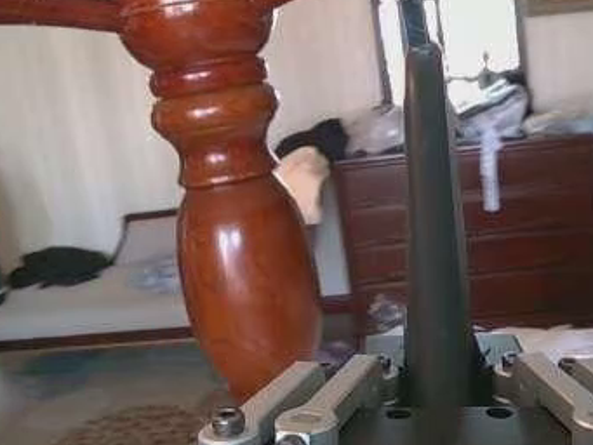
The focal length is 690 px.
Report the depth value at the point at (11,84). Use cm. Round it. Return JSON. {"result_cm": 380}
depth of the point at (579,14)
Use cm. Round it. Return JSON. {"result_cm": 311}
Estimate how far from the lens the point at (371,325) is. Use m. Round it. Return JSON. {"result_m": 3.11}
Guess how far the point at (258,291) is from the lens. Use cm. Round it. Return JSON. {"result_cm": 40}
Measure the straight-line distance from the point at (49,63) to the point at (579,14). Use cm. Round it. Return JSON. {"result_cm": 270}
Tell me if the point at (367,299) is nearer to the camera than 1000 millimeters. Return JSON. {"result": false}
